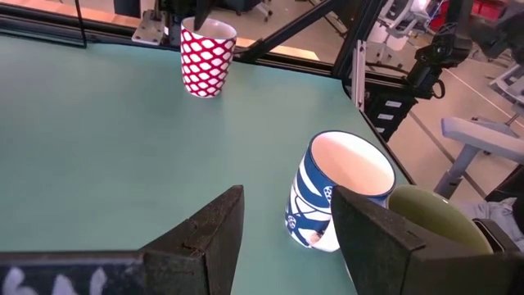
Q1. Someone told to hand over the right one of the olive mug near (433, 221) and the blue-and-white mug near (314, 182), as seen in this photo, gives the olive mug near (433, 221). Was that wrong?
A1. no

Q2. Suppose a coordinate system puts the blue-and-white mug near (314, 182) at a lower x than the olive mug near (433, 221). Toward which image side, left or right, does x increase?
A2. right

